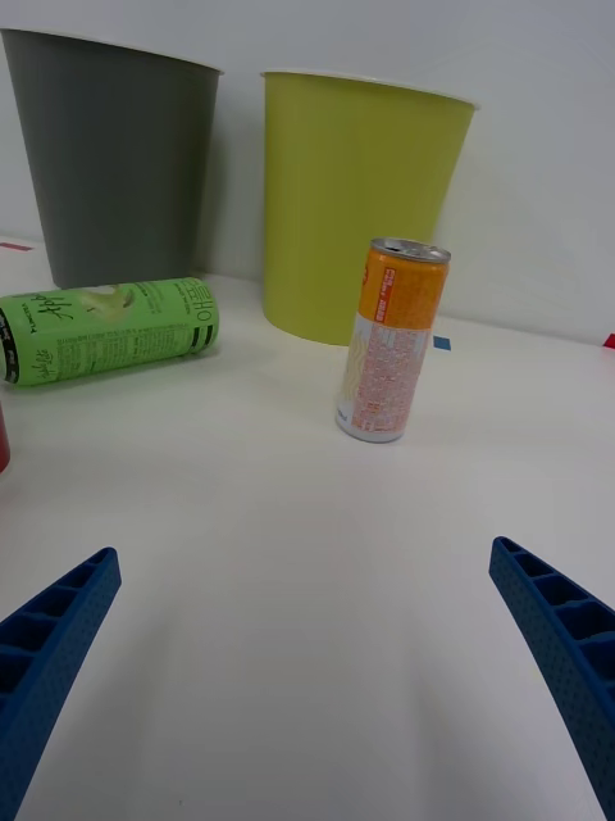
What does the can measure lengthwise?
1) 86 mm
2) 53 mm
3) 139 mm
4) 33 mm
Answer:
3
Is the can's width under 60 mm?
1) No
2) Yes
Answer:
2
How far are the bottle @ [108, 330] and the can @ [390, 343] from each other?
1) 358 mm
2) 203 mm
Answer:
2
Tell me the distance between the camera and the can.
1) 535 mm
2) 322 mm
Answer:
2
